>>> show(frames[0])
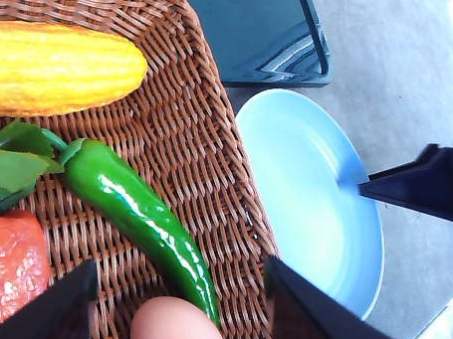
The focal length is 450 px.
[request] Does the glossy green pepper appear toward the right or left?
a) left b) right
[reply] a
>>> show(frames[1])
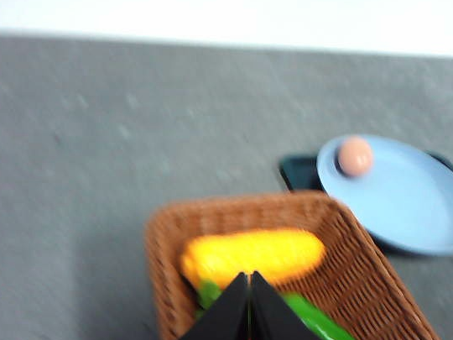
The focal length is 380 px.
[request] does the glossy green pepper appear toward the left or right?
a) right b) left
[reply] a
